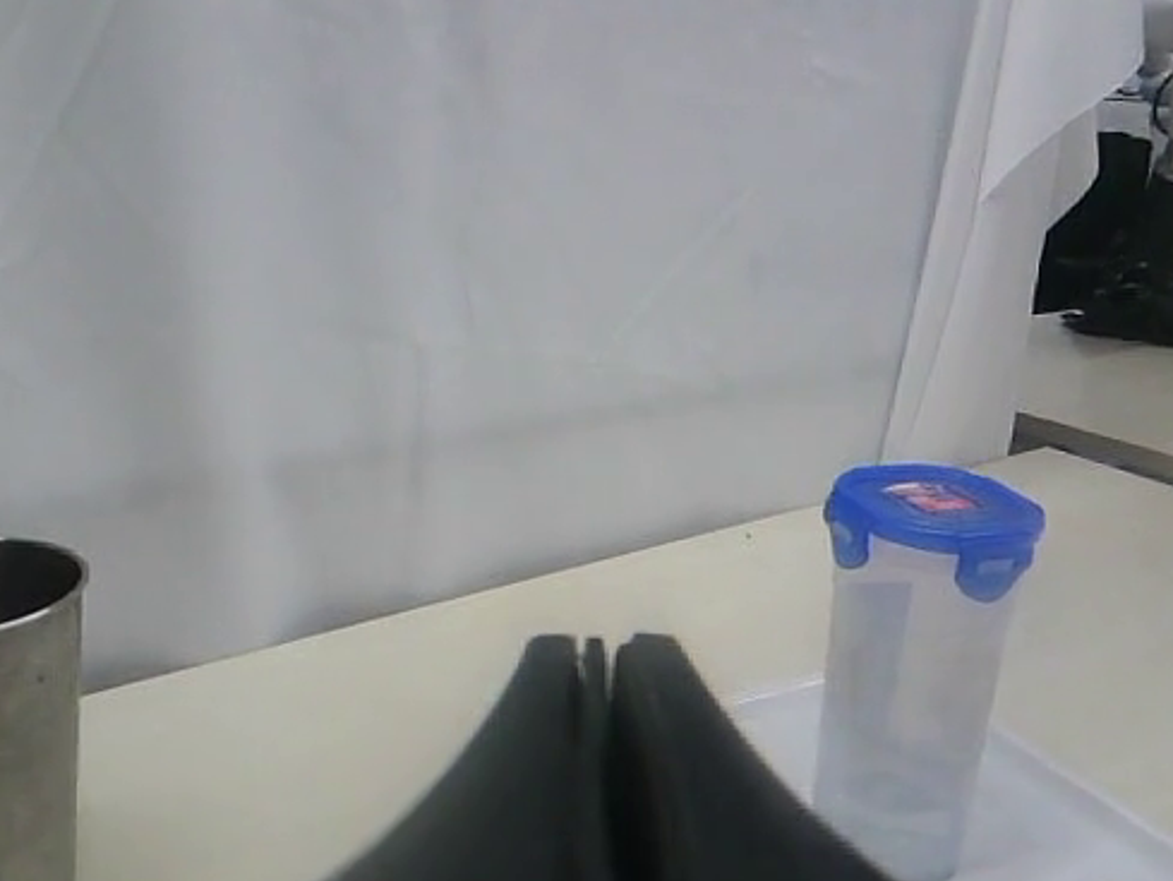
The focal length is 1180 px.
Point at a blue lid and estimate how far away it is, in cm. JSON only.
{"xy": [919, 507], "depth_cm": 49.2}
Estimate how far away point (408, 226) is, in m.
0.70
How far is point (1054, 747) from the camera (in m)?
0.64
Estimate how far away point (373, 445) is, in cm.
72.5
